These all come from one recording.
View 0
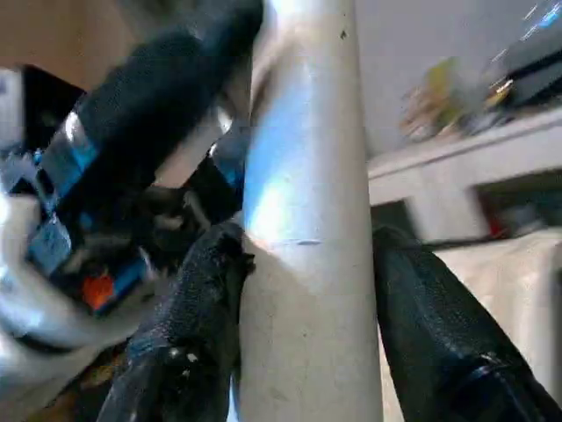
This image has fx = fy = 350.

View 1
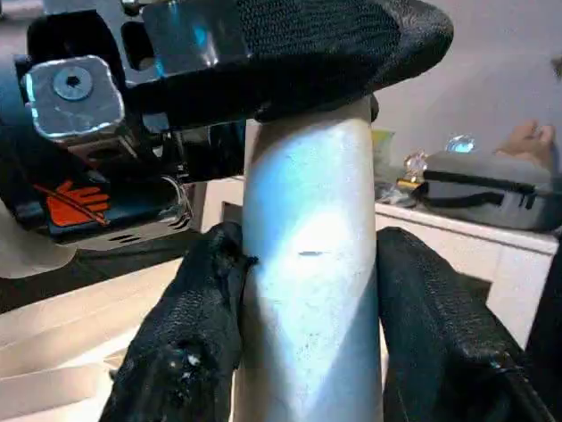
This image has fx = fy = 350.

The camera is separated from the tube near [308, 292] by 3.4 inches.
